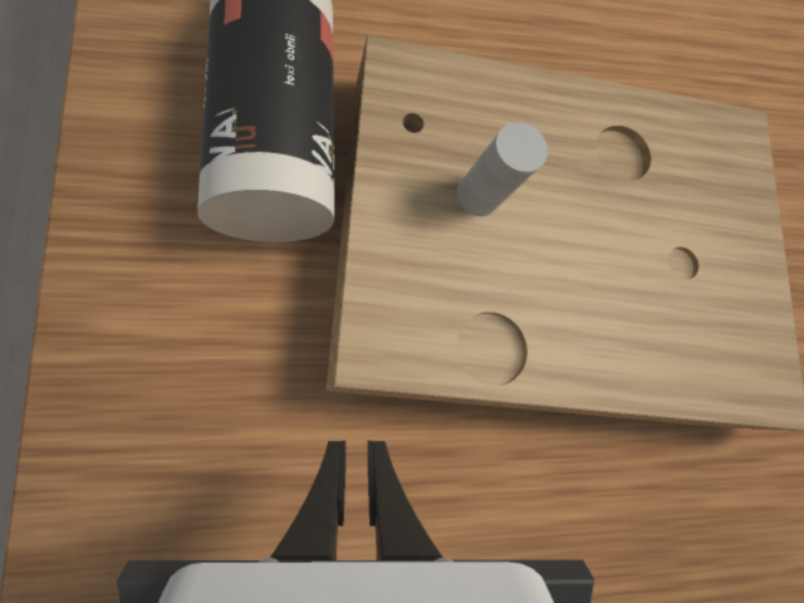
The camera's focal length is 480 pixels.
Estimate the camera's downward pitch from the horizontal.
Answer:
71 degrees.
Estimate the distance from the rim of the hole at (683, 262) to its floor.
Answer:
0.3 cm.
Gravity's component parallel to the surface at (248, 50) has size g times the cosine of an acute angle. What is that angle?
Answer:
73 degrees.
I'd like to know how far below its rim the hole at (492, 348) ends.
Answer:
0.4 cm.
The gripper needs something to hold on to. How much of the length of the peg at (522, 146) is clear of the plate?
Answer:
4.1 cm.
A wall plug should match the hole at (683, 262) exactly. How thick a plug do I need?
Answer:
1.6 cm.
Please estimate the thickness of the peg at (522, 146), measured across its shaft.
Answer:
2.0 cm.
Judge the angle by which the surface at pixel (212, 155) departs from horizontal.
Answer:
48 degrees.
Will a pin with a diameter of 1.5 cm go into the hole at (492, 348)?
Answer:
Yes.
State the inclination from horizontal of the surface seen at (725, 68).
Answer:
0 degrees.
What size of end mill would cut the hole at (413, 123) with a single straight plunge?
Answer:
1.0 cm.
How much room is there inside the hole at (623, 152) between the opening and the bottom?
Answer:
0.5 cm.
